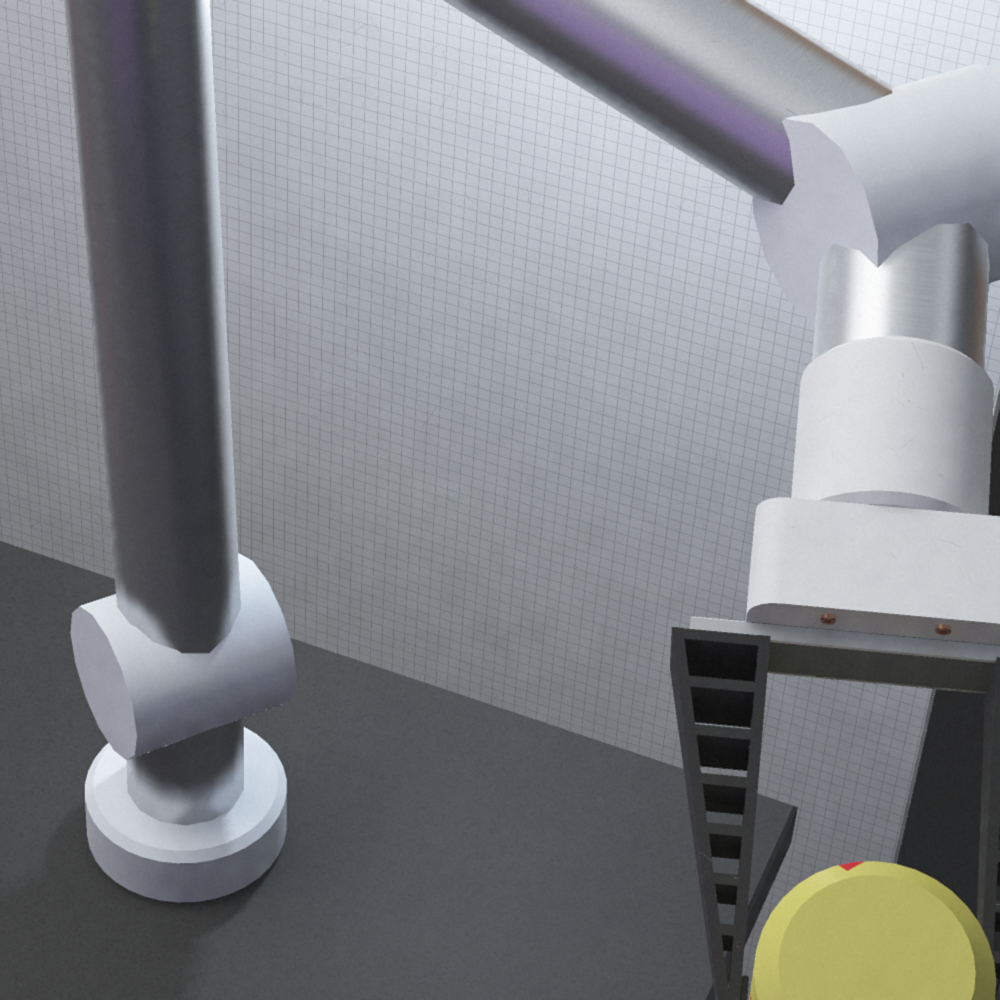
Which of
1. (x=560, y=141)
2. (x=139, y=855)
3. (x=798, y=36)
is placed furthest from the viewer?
(x=560, y=141)

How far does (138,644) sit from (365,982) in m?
0.191

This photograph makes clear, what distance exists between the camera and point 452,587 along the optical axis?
6.109 feet

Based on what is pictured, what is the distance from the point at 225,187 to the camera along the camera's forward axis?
5.661 ft

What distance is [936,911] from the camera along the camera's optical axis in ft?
2.440

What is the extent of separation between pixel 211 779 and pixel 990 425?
0.508 metres

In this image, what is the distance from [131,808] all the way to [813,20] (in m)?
0.553

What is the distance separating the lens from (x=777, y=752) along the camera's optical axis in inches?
72.39

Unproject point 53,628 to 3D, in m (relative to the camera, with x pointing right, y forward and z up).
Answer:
(-0.226, 1.434, -0.065)

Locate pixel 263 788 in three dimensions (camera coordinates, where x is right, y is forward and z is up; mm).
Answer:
(-110, 1314, -134)

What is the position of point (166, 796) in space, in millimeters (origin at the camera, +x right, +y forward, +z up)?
(-151, 1283, -134)

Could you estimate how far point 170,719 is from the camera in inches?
48.32

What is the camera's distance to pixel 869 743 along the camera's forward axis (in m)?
1.802

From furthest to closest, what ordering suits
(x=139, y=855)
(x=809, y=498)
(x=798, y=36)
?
(x=139, y=855) > (x=798, y=36) > (x=809, y=498)

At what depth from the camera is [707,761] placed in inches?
33.62

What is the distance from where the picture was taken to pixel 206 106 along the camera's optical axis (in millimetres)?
1080

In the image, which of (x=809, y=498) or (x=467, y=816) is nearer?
(x=809, y=498)

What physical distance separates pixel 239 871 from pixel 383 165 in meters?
0.522

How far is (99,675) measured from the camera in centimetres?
124.6

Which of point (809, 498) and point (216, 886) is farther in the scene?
point (216, 886)

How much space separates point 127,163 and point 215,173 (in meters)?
0.041

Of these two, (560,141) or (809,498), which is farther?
(560,141)

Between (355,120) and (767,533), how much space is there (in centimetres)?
85.1
